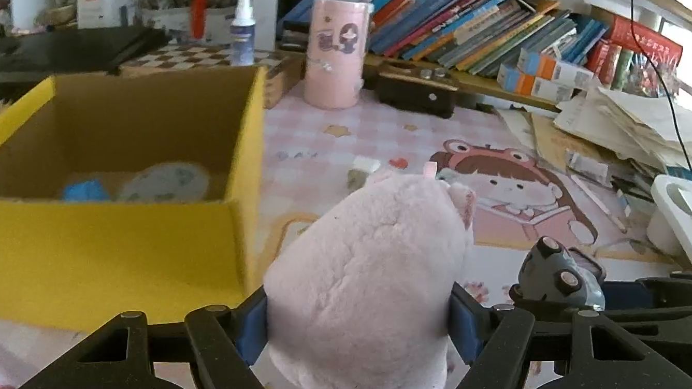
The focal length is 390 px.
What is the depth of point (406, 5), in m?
0.650
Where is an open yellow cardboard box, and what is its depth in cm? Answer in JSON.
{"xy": [101, 212], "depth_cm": 15.6}
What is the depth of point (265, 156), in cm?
43.2
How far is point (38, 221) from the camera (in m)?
0.150
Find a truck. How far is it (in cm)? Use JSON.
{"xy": [560, 279], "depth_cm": 17.7}
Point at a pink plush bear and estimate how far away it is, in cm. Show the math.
Location: (376, 254)
Endpoints: (264, 278), (451, 288)
Size in the image = sqrt((451 - 264)**2 + (288 - 278)**2) = 187 px
Actual size ~ 6.3 cm
Depth = focal length * actual size / size in the image = 390 * 6.3 / 187 = 13.1 cm
